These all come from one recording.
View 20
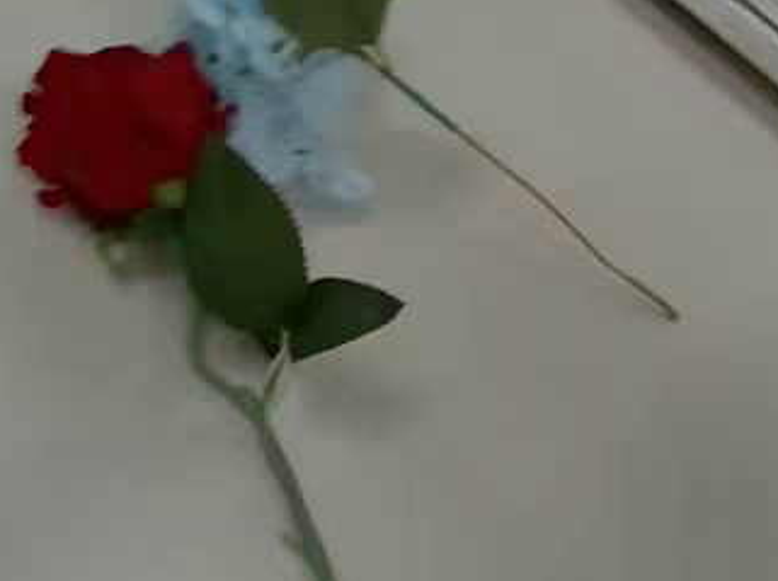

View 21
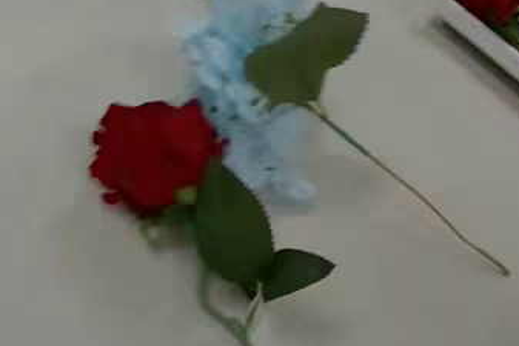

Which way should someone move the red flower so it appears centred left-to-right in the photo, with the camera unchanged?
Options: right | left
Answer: right
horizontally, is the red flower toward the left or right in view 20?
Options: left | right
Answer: left
